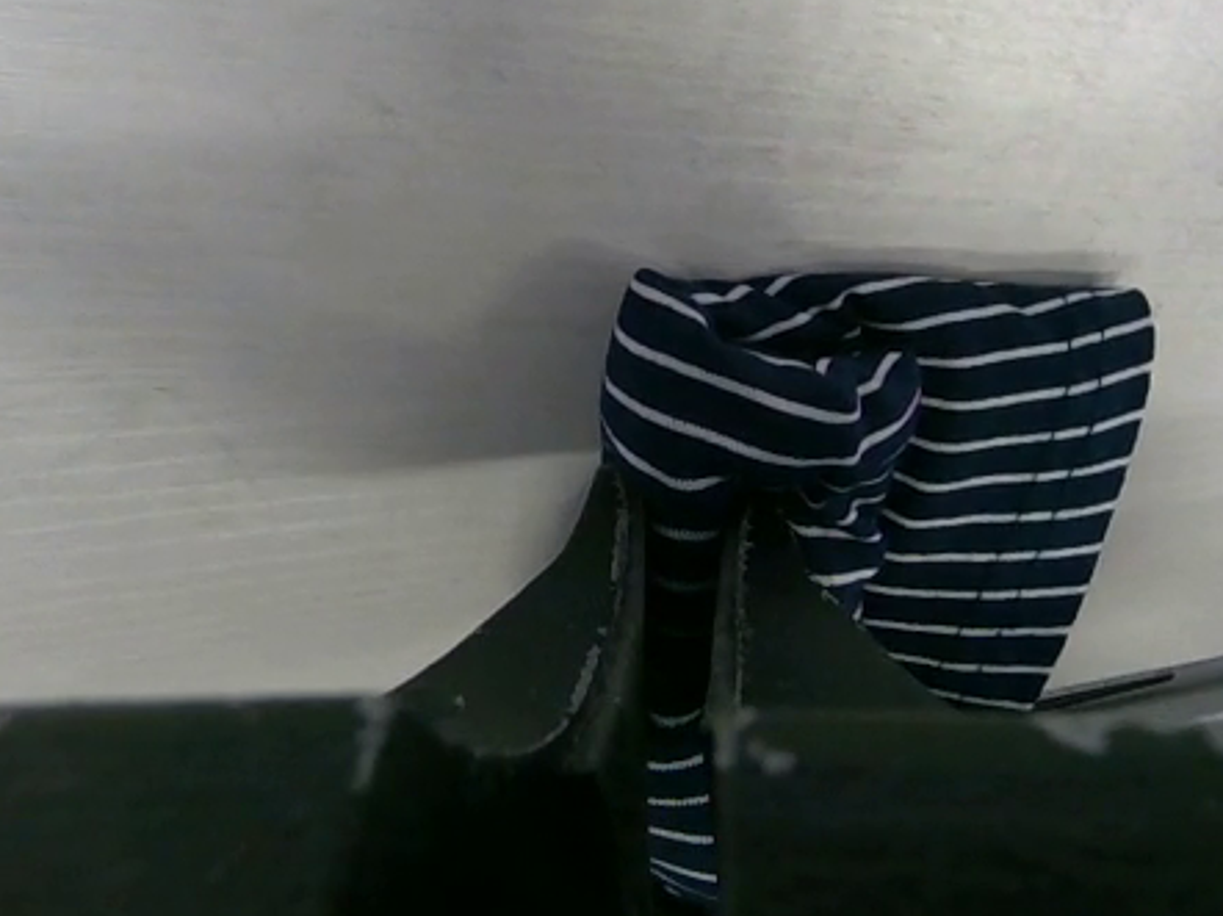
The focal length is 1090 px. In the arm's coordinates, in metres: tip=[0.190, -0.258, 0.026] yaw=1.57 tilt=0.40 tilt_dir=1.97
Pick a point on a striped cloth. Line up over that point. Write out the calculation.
Striped cloth: pixel (936, 430)
Where the gripper would land: (674, 419)
Offset right in the picture: about 0.034 m
Offset up in the picture: about 0.002 m
Picture right, in the arm's axes = (cos(yaw), sin(yaw)) = (cos(1.57), sin(1.57)) = (0.001, 1.000)
Picture up, in the arm's axes = (-sin(yaw), cos(yaw)) = (-1.000, 0.001)
Move = offset right * picture right + offset up * picture up = 0.034 * (0.001, 1.000) + 0.002 * (-1.000, 0.001) = (-0.002, 0.034) m
Goal = tip + move = (0.190, -0.258) + (-0.002, 0.034) = (0.188, -0.224) m
Distance to move = sqrt((-0.002)^2 + 0.034^2) = 0.034 m
Lined up before the move (within 0.02 m)? 0.034 >= 0.02, so no
